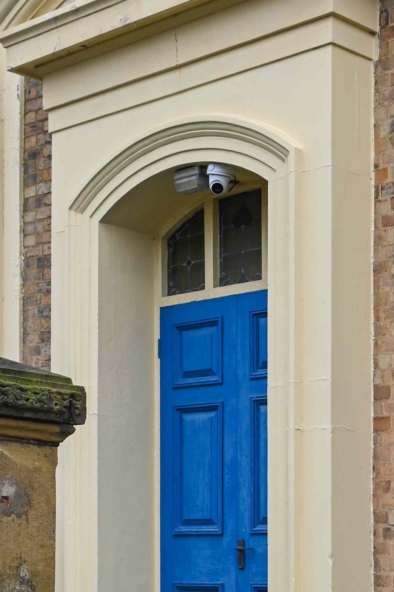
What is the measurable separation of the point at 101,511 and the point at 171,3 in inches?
116

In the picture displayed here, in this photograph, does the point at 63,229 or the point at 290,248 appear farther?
the point at 63,229

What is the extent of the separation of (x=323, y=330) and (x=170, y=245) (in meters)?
1.96

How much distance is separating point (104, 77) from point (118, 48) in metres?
0.20

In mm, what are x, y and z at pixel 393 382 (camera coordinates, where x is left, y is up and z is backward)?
(-990, -438, -7256)

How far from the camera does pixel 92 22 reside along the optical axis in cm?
850

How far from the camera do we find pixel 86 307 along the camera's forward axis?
339 inches

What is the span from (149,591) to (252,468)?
1121 millimetres

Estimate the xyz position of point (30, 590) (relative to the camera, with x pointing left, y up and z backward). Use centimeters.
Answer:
(62, -109, -523)

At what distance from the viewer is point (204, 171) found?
8159 mm

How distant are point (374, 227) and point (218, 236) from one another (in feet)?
4.51

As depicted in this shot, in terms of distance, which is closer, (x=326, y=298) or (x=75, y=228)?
(x=326, y=298)

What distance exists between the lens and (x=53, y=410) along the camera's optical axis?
537 cm

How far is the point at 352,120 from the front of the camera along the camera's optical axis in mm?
7398

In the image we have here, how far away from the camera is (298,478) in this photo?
7.18 metres

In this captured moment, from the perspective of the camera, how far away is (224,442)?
8.22 metres

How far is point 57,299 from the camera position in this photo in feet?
28.9

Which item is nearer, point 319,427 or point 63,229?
point 319,427

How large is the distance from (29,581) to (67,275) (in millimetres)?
3728

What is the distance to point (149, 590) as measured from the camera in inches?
336

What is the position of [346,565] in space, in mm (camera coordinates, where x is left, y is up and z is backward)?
(-744, -1339, -7080)
